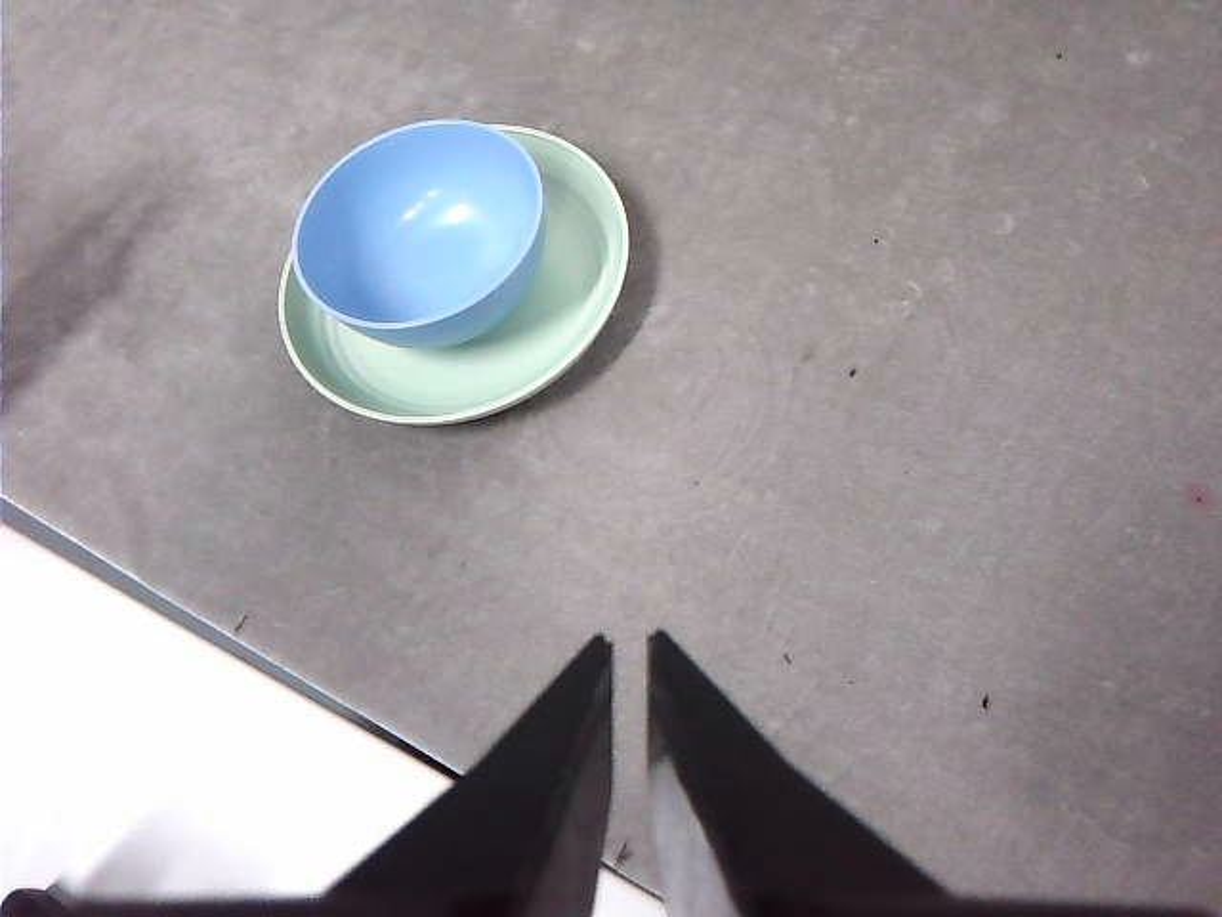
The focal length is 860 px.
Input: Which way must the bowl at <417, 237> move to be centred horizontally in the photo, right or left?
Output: right
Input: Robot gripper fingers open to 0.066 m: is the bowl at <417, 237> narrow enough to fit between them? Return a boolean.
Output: false
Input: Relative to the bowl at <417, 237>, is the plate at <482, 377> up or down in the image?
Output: down
